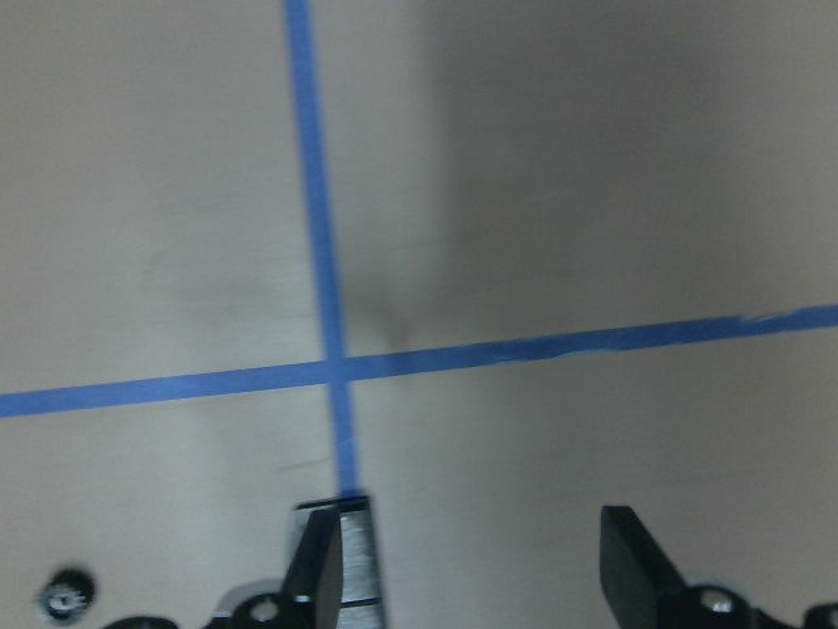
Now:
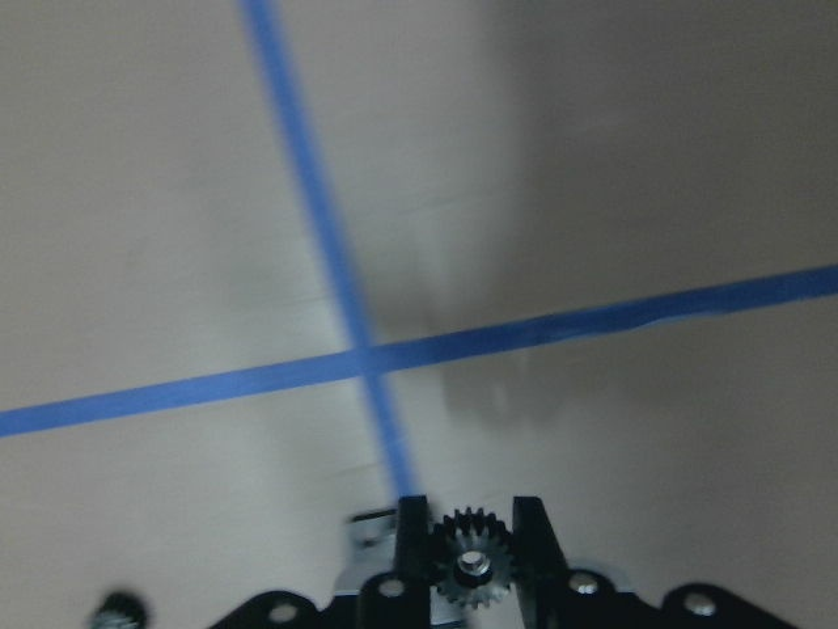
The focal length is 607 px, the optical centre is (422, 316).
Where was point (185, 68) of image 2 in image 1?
[84, 162]
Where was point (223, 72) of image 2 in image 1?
[114, 169]
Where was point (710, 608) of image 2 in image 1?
on the gripper
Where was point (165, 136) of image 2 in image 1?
[61, 212]
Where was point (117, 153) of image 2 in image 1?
[18, 221]
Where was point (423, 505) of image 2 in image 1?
on the gripper
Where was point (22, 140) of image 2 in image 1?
out of view
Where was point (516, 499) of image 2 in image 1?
on the gripper
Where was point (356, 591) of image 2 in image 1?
on the gripper
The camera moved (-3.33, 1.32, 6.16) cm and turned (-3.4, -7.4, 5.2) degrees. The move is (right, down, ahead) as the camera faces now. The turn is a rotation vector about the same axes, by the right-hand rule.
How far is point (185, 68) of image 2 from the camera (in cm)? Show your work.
Same point in image 1: (84, 162)
Lens distortion: small
With the camera's turn undone = (84, 162) rotated by (3.4, 7.4, -5.2) degrees = (163, 160)
Disparity in y = 160 - 68 = 92 px
Pixels from centre = 160 - 316 = -156 px
Depth = (focal length * move down - pixels from centre * move ahead) / disparity = (607 * 1.32 - (-156) * 6.16) / 92 = (801.24 - (-960.96)) / 92 = 1762.2 / 92 = 19.2 cm
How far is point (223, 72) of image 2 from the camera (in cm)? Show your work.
Same point in image 1: (114, 169)
Lens distortion: small
With the camera's turn undone = (114, 169) rotated by (3.4, 7.4, -5.2) degrees = (190, 164)
Disparity in y = 164 - 72 = 92 px
Pixels from centre = 164 - 316 = -152 px
Depth = (focal length * move down - pixels from centre * move ahead) / disparity = (607 * 1.32 - (-152) * 6.16) / 92 = (801.24 - (-936.32)) / 92 = 1737.56 / 92 = 18.9 cm
